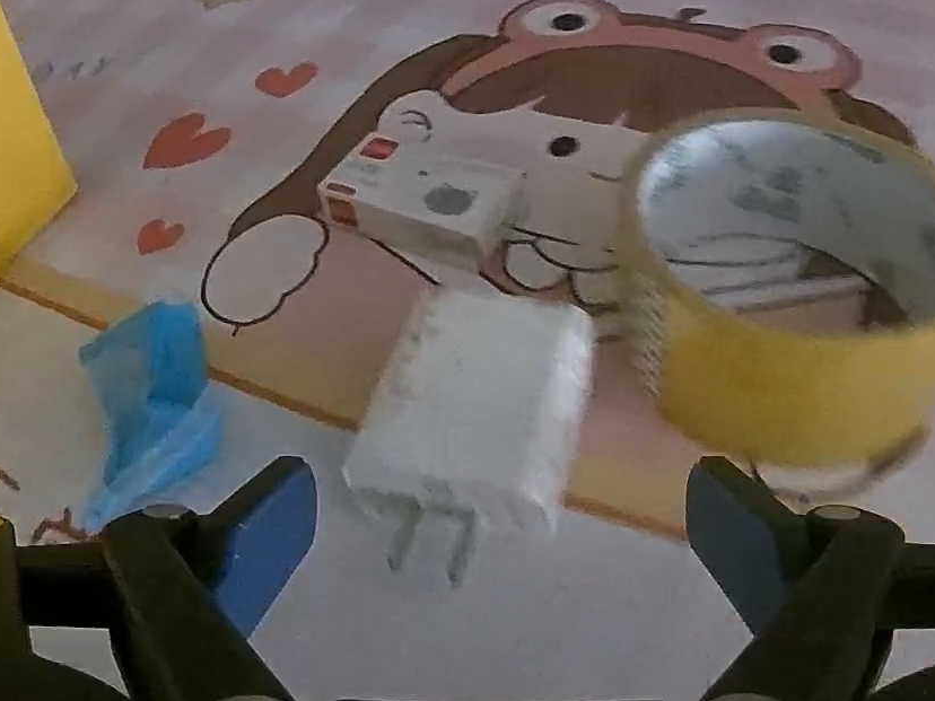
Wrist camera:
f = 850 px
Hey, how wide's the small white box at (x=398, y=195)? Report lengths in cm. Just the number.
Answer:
3.1
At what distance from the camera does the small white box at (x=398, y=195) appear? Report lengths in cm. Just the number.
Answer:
23.9
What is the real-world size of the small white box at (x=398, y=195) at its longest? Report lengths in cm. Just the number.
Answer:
5.6
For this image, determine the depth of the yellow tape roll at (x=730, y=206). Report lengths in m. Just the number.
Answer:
0.226
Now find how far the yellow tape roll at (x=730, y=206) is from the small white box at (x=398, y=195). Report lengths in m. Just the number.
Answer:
0.093
